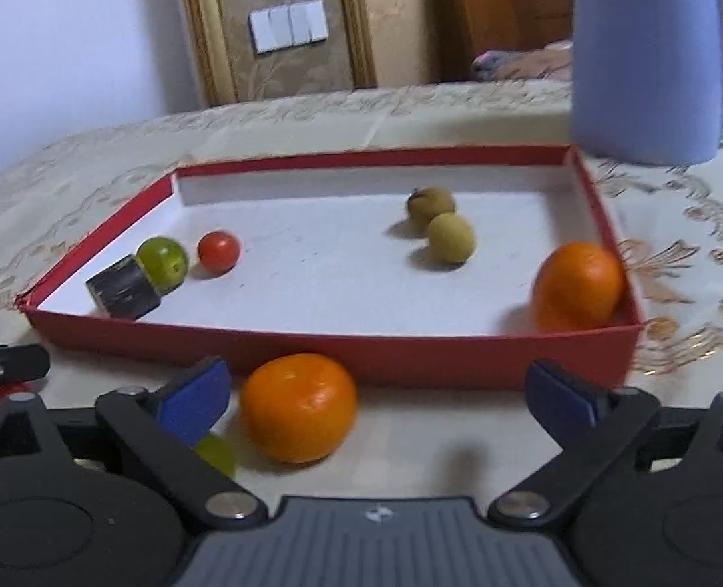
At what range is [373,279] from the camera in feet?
0.905

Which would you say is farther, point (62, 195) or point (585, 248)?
point (62, 195)

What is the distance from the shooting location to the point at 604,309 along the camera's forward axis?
187mm

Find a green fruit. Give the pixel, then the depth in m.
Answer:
(162, 260), 0.283 m

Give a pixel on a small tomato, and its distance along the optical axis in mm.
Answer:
(219, 251), 299 mm

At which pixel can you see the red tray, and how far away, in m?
[325, 347], 0.195 m

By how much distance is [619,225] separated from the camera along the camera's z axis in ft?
0.925

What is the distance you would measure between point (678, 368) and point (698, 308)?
4.8 cm

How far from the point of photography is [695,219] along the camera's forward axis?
273mm

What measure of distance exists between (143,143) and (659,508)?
717mm

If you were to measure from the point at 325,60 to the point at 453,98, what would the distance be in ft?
1.953

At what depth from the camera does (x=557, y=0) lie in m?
1.214

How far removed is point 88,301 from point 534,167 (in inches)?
12.56

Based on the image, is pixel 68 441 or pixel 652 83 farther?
pixel 652 83

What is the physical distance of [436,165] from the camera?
33.9 centimetres

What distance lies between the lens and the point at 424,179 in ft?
1.134

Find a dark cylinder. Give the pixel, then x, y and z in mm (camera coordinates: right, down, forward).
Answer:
(122, 290), at (-136, 1, 259)

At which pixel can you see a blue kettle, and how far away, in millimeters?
[652,34], 303 millimeters

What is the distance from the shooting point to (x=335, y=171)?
35.9 centimetres

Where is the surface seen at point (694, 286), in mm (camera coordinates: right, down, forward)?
(176, 1, 221)

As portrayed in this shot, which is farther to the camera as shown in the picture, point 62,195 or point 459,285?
point 62,195

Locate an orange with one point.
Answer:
(299,408)

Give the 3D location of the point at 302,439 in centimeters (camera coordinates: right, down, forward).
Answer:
(-2.1, 5.2, 17.1)
